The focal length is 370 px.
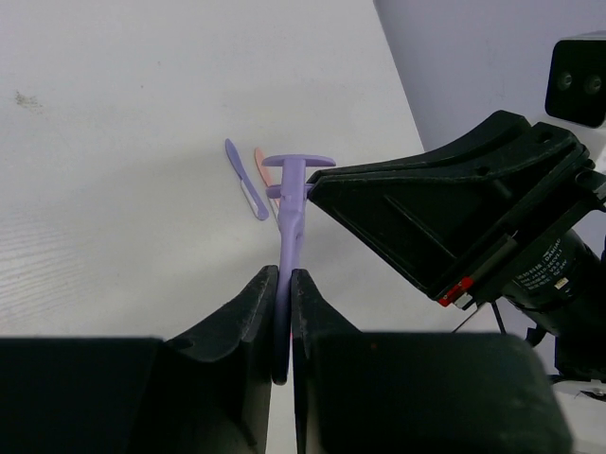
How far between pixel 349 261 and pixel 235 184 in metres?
0.20

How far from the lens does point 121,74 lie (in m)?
0.38

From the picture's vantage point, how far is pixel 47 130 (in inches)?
12.74

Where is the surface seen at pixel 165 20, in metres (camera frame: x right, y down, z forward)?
(-0.154, -0.244, 0.419)

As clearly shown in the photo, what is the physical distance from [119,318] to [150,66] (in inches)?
10.44

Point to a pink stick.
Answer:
(262, 164)

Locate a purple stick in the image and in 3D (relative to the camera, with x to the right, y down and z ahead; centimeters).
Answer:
[244,182], at (-6.4, -6.0, 43.7)

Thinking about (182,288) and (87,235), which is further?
(182,288)

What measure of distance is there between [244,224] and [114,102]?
7.17 inches

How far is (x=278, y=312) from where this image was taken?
12.3 cm

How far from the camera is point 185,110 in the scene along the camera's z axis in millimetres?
412

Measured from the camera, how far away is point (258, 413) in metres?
0.10

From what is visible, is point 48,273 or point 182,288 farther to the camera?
point 182,288

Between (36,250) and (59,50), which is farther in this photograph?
(59,50)

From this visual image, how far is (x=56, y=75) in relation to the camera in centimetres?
33.7

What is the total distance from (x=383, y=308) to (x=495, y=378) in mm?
536

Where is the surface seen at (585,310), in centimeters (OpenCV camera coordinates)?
(16.6, 4.5, 21.1)

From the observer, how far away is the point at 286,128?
50.1cm

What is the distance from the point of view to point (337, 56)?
0.60 metres

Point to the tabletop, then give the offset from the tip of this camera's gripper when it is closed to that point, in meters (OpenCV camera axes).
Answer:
[114, 190], offset (-0.169, -0.057, 0.198)
